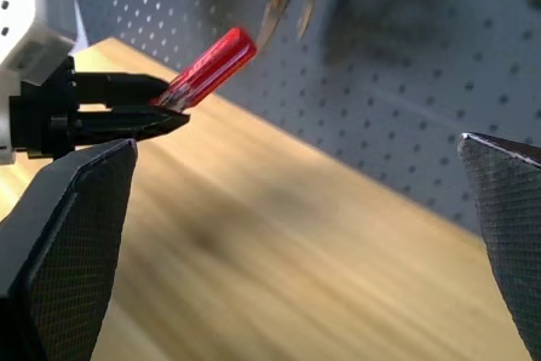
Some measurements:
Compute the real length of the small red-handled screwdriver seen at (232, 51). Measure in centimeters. 7.7
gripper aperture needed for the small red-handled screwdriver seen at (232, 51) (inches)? 1.0
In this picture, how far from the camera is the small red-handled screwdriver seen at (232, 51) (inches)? 12.6
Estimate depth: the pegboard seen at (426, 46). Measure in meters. 0.360
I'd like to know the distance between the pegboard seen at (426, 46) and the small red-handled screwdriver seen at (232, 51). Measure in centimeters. 15.1
